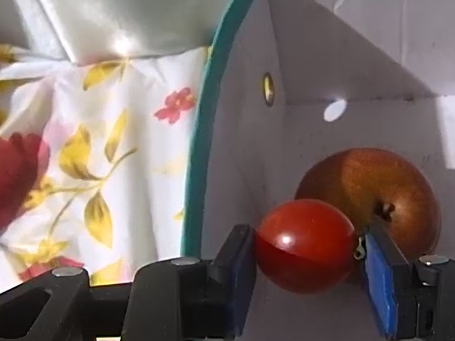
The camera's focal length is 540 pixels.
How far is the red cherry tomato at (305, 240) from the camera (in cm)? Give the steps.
Actual size ~ 2.5 cm
Edge pixels: (301, 292), (309, 199)
Size in pixels = sqrt((309 - 301)**2 + (292 - 199)**2) = 93 px
Depth = focal length * actual size / size in pixels = 540 * 2.5 / 93 = 14.5 cm
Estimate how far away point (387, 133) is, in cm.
32.4
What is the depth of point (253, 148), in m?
0.271
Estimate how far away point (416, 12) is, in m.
0.292
